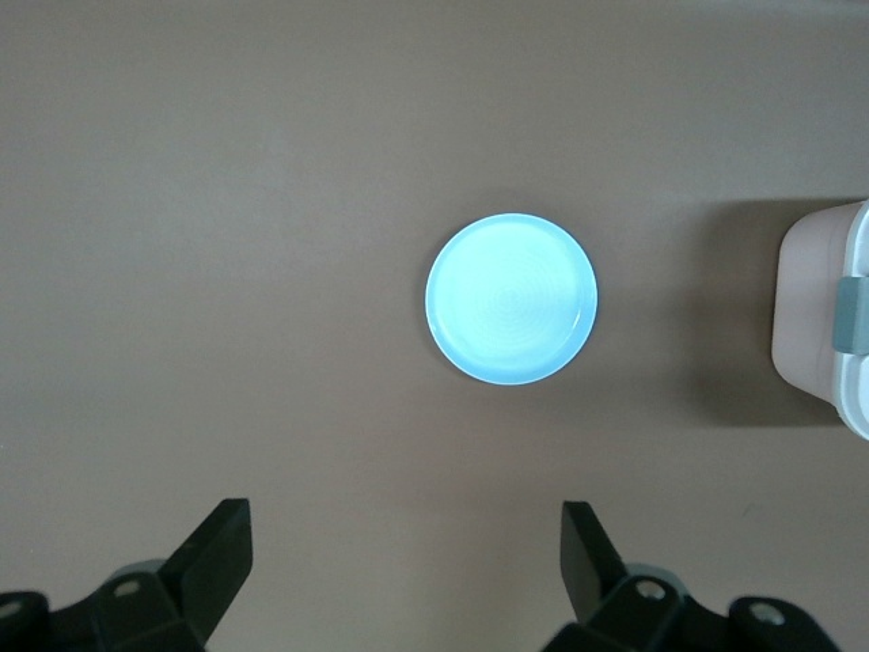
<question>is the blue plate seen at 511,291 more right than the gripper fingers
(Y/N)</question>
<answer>Y</answer>
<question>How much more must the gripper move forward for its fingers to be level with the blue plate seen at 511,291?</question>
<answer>0.424 m</answer>
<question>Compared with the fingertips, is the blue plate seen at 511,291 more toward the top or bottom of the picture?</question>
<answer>top</answer>
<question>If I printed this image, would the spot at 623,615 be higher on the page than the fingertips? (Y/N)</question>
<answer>N</answer>
